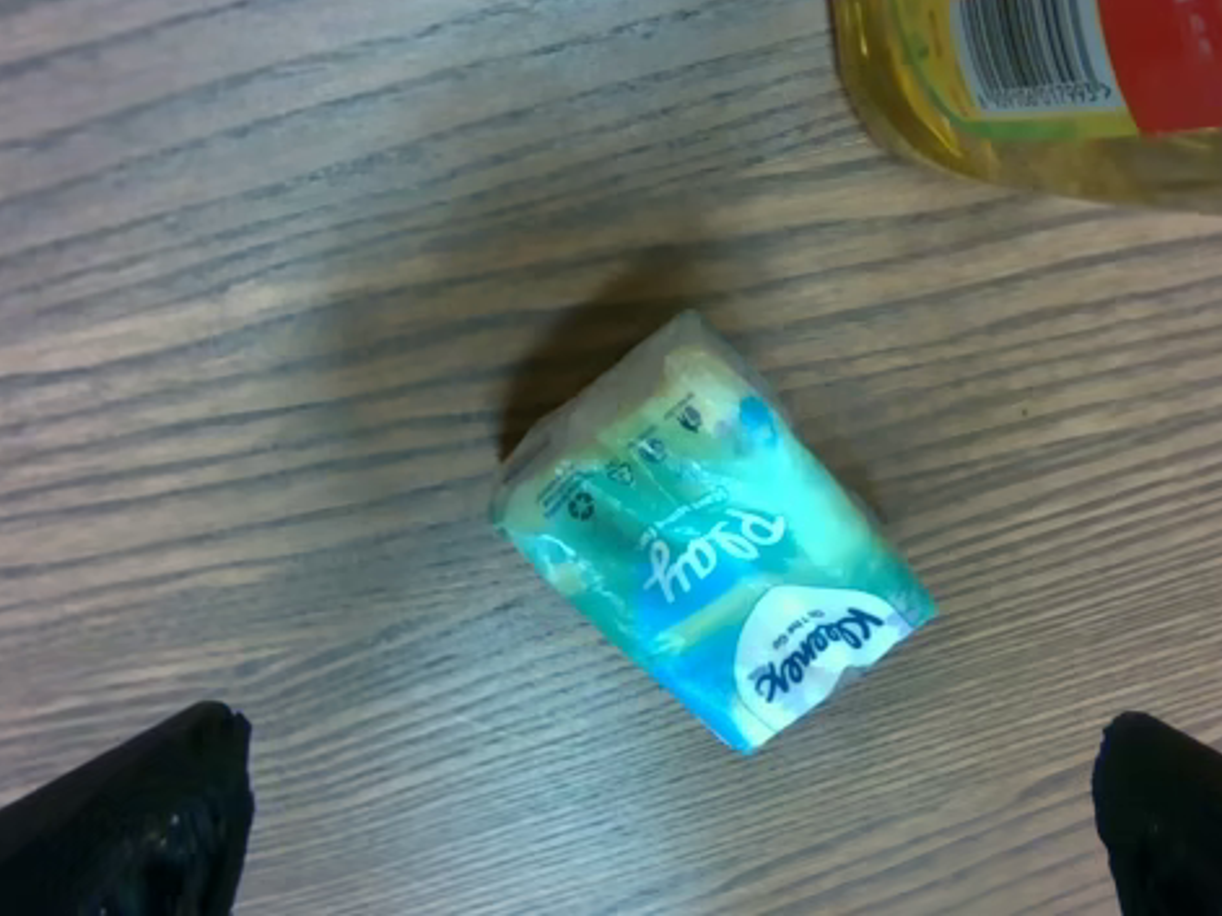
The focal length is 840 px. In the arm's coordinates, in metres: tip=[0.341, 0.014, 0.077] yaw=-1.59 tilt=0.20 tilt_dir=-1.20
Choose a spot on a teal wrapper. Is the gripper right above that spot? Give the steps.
Teal wrapper: pixel (675, 512)
Spot straight below the gripper: (635, 543)
Offset right in the picture ≈ 0.007 m
Offset up in the picture ≈ 0.005 m
Picture right, in the arm's axes = (cos(yaw), sin(yaw)) = (cos(-1.59), sin(-1.59)) = (-0.019, -1.000)
Picture up, in the arm's axes = (-sin(yaw), cos(yaw)) = (1.000, -0.019)
Move = offset right · picture right + offset up · picture up = 0.007 · (-0.019, -1.000) + 0.005 · (1.000, -0.019) = (0.005, -0.007) m
Target = tip + move = (0.341, 0.014) + (0.005, -0.007) = (0.346, 0.007) m
Length of the move = √(0.005² + (-0.007)²) = 0.009 m
Lined up (within 0.02 m)? 0.009 < 0.02, so yes
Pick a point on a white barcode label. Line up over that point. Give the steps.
White barcode label: pixel (1026, 22)
Spot straight below the gripper: (635, 543)
Offset right in the picture ≈ 0.041 m
Offset up in the picture ≈ 0.078 m
Picture right, in the arm's axes = (cos(yaw), sin(yaw)) = (cos(-1.59), sin(-1.59)) = (-0.019, -1.000)
Picture up, in the arm's axes = (-sin(yaw), cos(yaw)) = (1.000, -0.019)
Move = offset right · picture right + offset up · picture up = 0.041 · (-0.019, -1.000) + 0.078 · (1.000, -0.019) = (0.077, -0.042) m
Target = tip + move = (0.341, 0.014) + (0.077, -0.042) = (0.418, -0.028) m
Length of the move = √(0.077² + (-0.042)²) = 0.088 m
Already lined up (within 0.02 m)? 0.088 ≥ 0.02, so no
